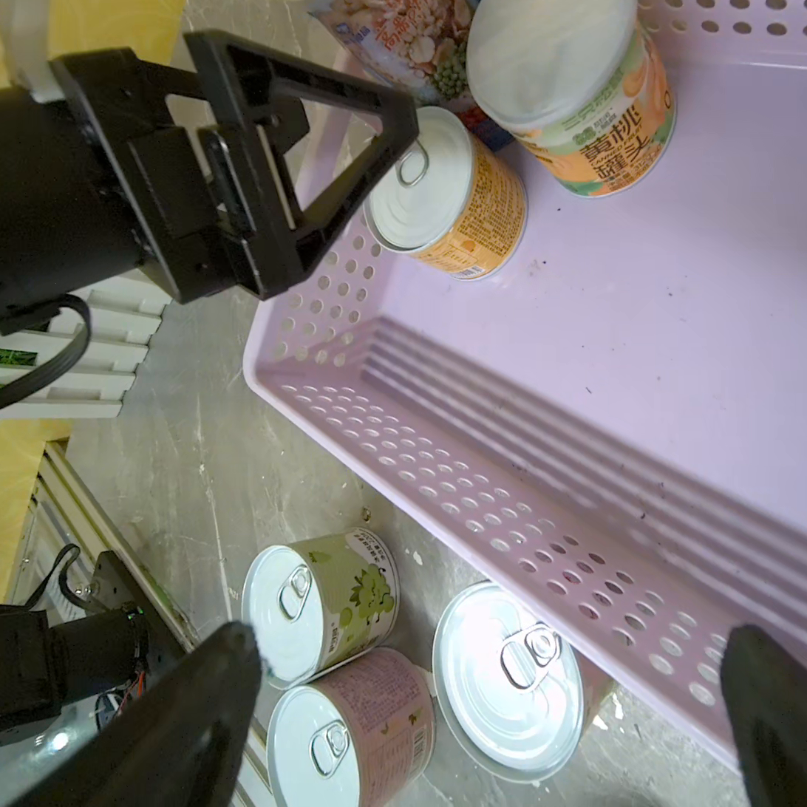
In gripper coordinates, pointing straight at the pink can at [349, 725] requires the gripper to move down.
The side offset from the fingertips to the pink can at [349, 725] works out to 7.0 cm left.
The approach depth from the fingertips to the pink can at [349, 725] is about 9.5 cm.
